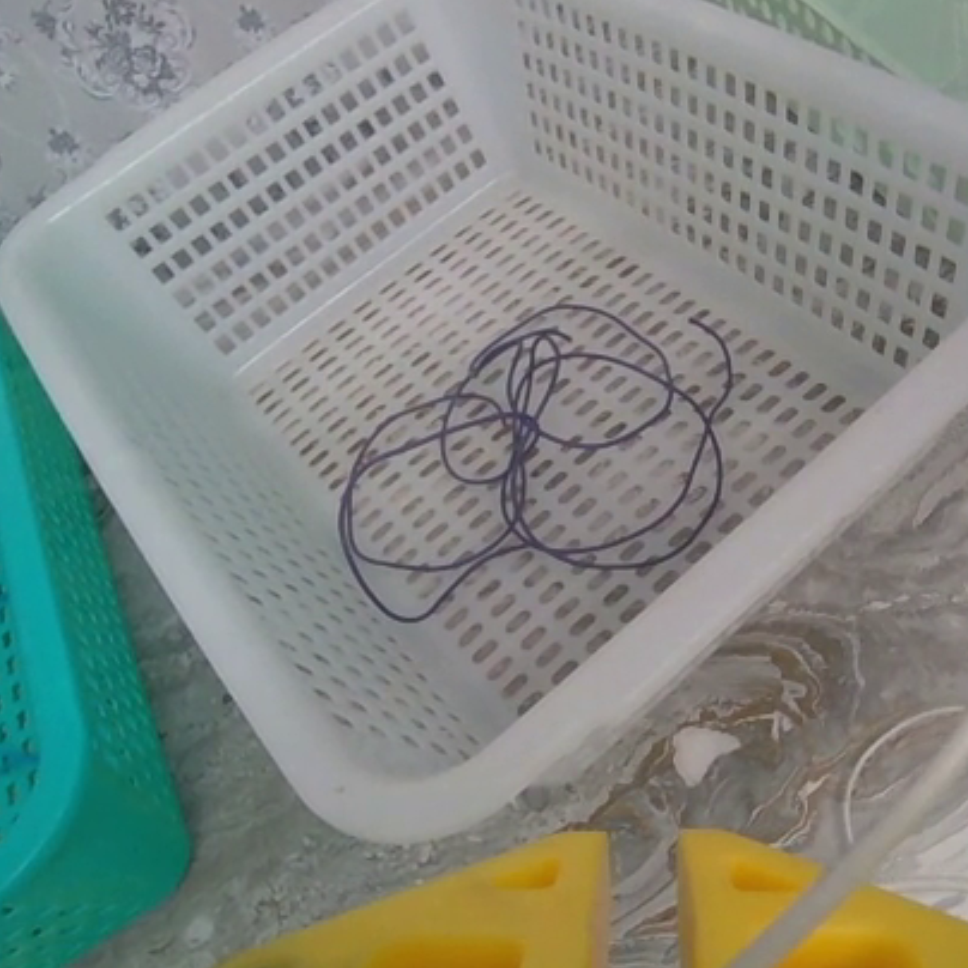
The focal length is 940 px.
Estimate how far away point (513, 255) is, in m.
0.451
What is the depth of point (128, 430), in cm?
30.9
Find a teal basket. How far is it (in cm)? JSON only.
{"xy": [17, 827], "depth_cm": 22.6}
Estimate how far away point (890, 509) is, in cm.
33.4
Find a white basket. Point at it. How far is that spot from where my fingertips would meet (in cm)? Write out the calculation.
Where the fingertips would meet: at (640, 882), depth ≈ 9.3 cm
White basket: at (506, 132), depth ≈ 46.8 cm
Forward = object depth - fingertip depth = 46.8 - 9.3 = 37.5 cm
Right of the fingertips ≈ -6.2 cm
Down from the fingertips ≈ -23.3 cm
Total distance = √(forward² + right² + down²) = √(37.5² + (-6.2)² + (-23.3)²) = 44.6 cm
